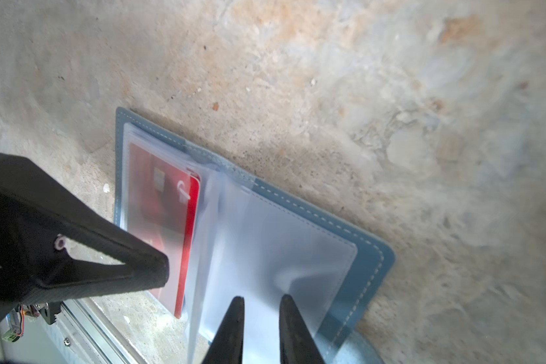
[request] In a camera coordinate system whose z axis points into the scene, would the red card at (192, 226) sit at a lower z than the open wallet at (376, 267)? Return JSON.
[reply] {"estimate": "no"}
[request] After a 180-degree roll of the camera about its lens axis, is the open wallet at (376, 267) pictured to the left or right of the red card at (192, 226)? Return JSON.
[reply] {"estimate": "left"}
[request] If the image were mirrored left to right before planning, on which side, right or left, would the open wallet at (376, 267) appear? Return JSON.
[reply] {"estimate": "left"}
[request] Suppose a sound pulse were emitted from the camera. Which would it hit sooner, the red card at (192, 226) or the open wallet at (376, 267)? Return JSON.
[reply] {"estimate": "the open wallet"}
